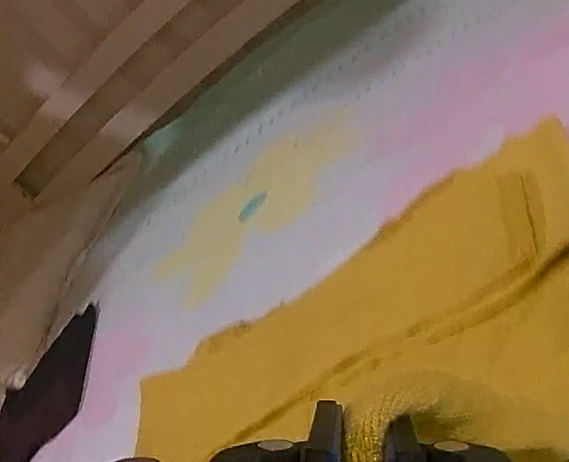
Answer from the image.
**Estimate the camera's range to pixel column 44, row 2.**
About 113.0 cm.

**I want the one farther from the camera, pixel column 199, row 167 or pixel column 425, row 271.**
It's pixel column 199, row 167.

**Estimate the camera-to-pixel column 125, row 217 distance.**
About 118.0 cm from the camera.

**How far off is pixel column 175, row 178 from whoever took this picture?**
110.9 cm.

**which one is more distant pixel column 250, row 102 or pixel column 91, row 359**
Pixel column 250, row 102 is farther.

